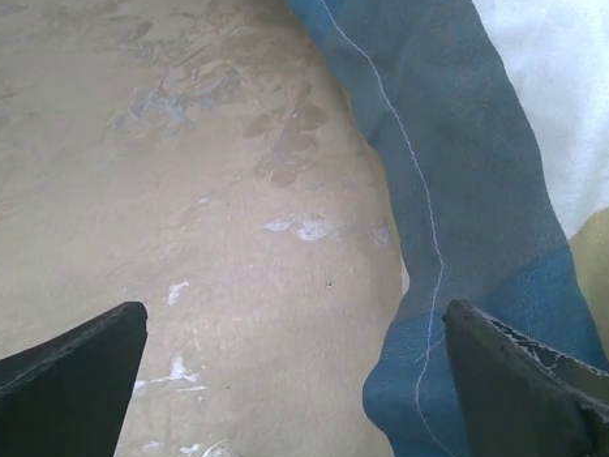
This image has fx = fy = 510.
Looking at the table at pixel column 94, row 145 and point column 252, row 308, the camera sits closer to point column 252, row 308.
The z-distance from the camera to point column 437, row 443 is 15 cm.
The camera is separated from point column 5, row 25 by 35 cm.
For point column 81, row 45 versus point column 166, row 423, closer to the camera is point column 166, row 423.
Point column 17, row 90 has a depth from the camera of 32 cm.
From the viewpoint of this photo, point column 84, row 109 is 31 cm away.
